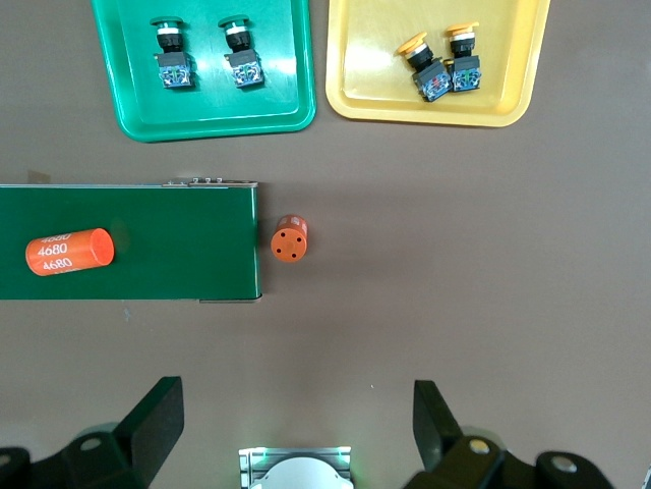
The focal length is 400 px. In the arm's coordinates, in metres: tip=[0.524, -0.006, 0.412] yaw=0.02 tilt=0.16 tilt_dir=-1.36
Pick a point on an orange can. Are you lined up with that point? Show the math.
Orange can: at (62, 254)
Spot straight below the gripper: (308, 208)
Error right in the picture ≈ -0.295 m
Error up in the picture ≈ -0.032 m
Picture right, in the arm's axes = (cos(yaw), sin(yaw)) = (cos(0.02), sin(0.02)) = (1.000, 0.020)
Picture up, in the arm's axes = (-sin(yaw), cos(yaw)) = (-0.020, 1.000)
Move = error right * picture right + error up * picture up = -0.295 * (1.000, 0.020) + (-0.032) * (-0.020, 1.000) = (-0.294, -0.038) m
New position = tip + move = (0.524, -0.006) + (-0.294, -0.038) = (0.230, -0.044) m
Length of the move = sqrt((-0.294)^2 + (-0.038)^2) = 0.296 m
Lined up (within 0.02 m)? 0.296 >= 0.02, so no
